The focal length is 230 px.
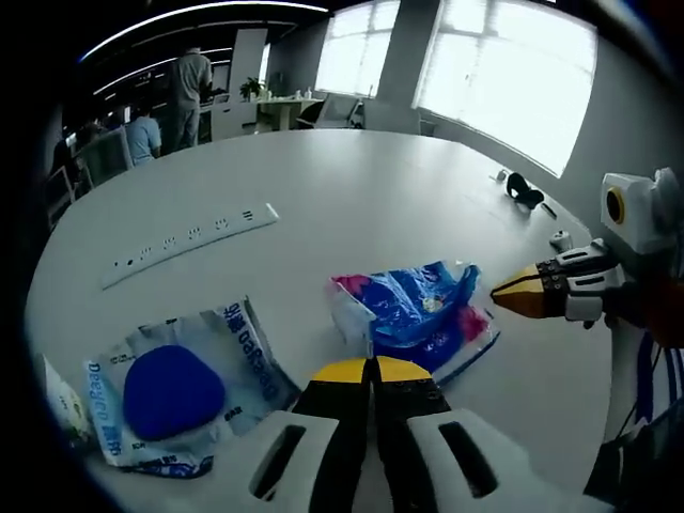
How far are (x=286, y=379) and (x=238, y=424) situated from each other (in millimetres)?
54

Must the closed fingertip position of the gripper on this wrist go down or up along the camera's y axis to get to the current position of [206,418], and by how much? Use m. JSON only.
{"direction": "down", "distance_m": 0.060}

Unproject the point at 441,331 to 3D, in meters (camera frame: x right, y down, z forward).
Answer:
(0.056, 0.049, 0.150)

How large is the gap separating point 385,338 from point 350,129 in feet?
3.24

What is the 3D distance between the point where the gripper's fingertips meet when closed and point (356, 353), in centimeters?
0.6

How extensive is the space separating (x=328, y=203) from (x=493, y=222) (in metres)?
0.35

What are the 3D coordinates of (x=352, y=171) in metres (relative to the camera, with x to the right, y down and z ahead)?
(-0.026, -0.204, 0.476)

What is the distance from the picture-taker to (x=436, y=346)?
143mm

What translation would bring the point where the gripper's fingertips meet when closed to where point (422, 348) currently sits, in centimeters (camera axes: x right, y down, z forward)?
(4.1, 0.6, 1.4)

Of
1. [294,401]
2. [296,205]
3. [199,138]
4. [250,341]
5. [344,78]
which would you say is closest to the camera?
[294,401]

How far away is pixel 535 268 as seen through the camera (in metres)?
0.15

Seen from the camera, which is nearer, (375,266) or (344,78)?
(375,266)

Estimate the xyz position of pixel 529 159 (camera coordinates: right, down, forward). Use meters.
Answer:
(1.382, -0.861, 1.367)

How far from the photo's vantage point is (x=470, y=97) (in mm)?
1567

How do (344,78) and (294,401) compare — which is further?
(344,78)

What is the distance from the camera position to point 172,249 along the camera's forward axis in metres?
0.22

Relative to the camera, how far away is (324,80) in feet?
9.85

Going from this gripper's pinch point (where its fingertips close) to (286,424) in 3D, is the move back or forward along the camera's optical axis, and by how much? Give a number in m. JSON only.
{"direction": "back", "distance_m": 0.070}

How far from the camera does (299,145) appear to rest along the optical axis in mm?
581

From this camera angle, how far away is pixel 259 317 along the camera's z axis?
0.19 metres

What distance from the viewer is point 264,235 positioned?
26.8cm

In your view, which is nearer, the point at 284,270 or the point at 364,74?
the point at 284,270

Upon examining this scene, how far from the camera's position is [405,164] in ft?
1.99

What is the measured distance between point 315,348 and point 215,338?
0.287 ft

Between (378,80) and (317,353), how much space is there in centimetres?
320.4

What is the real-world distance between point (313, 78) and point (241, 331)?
4.67 metres

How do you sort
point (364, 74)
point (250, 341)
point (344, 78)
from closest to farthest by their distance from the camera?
point (250, 341) → point (364, 74) → point (344, 78)
